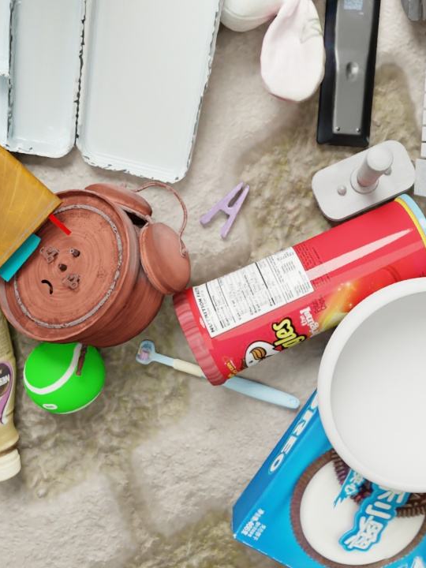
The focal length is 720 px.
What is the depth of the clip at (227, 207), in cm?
62.2
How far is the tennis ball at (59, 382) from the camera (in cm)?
60.8
